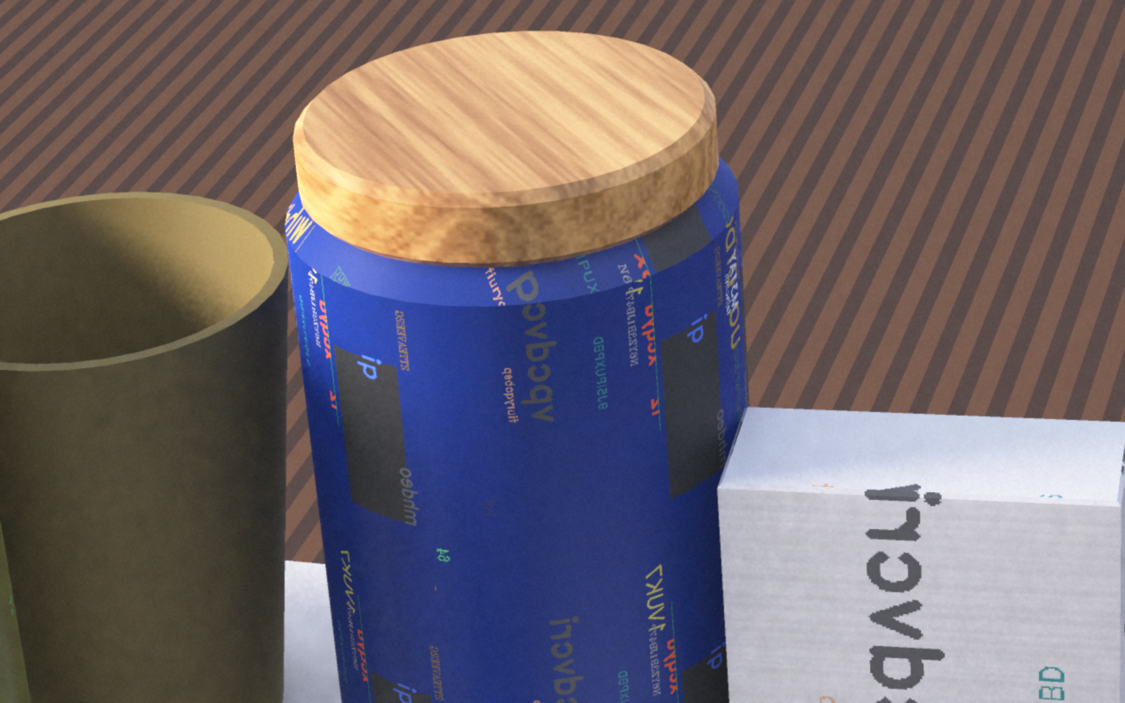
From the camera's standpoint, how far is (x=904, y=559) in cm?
63.0

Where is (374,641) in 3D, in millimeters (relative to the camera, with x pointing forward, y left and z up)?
(661, 37, -57)

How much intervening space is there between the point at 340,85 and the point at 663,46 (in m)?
2.079

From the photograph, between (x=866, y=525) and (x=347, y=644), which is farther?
(x=347, y=644)

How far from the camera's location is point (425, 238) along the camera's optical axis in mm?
611

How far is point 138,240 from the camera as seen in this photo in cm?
72.8

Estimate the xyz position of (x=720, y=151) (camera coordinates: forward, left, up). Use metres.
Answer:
(2.531, -0.118, 0.149)

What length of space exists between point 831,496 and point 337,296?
0.099m

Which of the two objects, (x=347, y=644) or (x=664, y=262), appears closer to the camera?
(x=664, y=262)

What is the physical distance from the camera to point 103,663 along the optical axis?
0.696m

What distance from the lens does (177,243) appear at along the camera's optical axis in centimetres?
72.6

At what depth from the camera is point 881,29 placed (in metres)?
2.720

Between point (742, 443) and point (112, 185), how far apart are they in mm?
1950

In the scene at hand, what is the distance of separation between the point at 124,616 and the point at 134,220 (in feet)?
0.296

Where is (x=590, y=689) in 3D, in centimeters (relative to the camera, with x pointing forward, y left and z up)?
(65.0, -0.5, -6.5)

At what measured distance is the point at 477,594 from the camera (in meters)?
0.640

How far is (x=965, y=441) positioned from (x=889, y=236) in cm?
175.2

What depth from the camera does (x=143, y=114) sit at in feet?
8.763

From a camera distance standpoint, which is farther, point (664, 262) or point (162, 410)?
point (162, 410)

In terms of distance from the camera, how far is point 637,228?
61.7 cm

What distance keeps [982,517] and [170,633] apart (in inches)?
6.90
